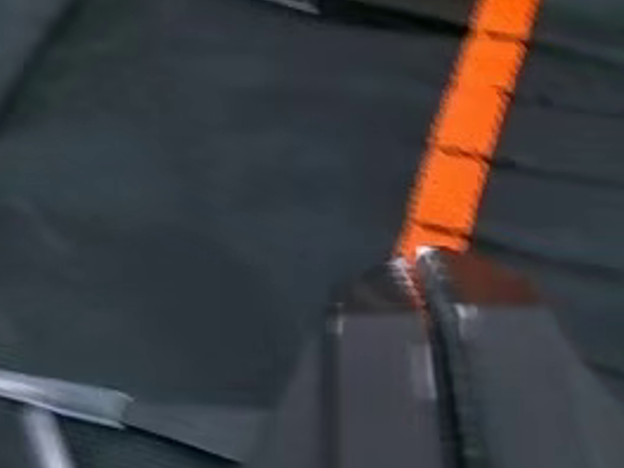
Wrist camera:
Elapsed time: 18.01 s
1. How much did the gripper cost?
Can't tell from the photo.
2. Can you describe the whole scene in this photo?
A dark gripper reaches in from the bottom of a blurry close-up view, with its tip at the end of a bright orange strip crossed by thin dark lines. The strip runs up to the top edge over a dark grey surface. A pale, silvery bar shows at the lower left, and dark lines cross the surface on the right.
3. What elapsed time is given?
The elapsed time given is 18.01 s.
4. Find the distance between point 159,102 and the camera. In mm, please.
178
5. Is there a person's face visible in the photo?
No, there is no face in view.
